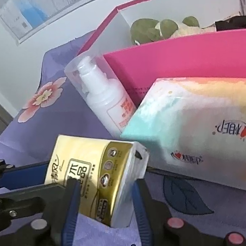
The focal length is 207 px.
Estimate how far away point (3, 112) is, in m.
1.410
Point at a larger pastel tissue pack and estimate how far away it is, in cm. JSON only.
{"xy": [207, 131], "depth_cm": 13.6}
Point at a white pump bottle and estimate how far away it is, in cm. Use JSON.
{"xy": [106, 97], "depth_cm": 21.1}
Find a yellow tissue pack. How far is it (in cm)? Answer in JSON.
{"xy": [93, 171], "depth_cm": 12.6}
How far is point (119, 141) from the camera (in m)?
0.124
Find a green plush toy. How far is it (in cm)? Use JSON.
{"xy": [146, 29], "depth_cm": 30.8}
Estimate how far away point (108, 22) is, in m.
0.329
